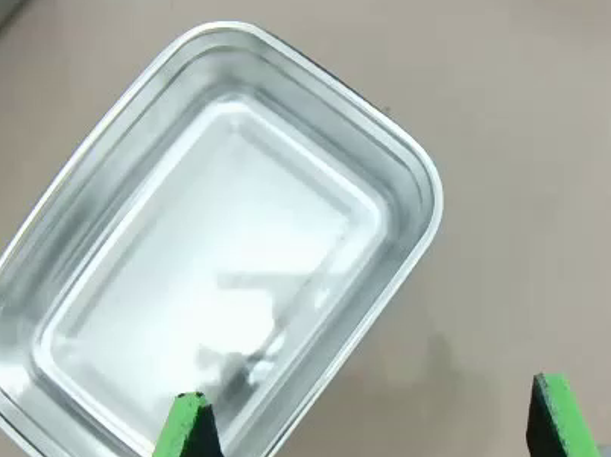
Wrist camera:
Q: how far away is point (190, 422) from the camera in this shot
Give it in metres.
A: 0.120 m
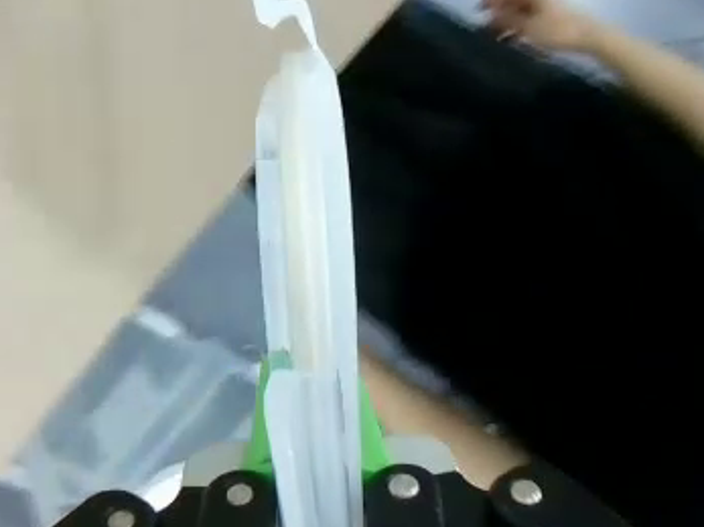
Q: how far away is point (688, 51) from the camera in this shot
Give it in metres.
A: 2.372 m
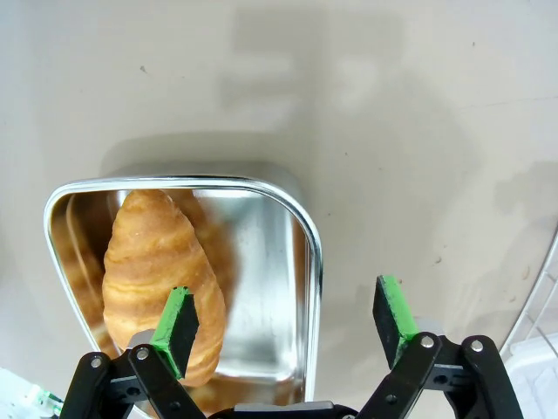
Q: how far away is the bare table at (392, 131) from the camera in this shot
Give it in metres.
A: 0.143 m
